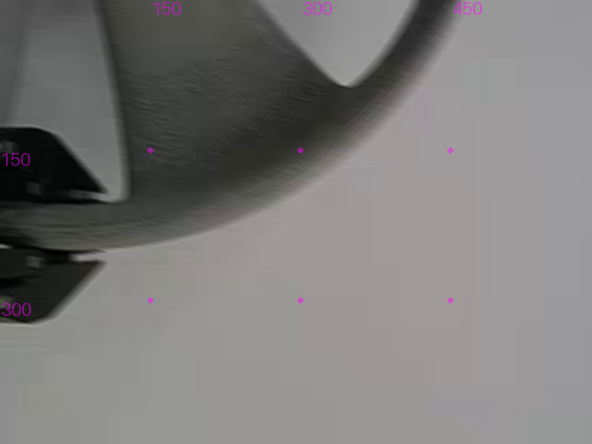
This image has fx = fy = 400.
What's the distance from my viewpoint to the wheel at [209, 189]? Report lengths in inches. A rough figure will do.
5 inches.
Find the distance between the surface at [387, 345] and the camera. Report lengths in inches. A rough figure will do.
10 inches.
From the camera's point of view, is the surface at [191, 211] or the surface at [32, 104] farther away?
The surface at [32, 104].
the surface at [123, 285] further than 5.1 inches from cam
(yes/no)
Yes.
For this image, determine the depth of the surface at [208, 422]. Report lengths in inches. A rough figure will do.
9 inches.
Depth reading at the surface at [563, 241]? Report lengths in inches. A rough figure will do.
10 inches.
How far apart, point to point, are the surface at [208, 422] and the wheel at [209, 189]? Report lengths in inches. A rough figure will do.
7 inches.
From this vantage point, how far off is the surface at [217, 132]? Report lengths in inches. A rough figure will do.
6 inches.
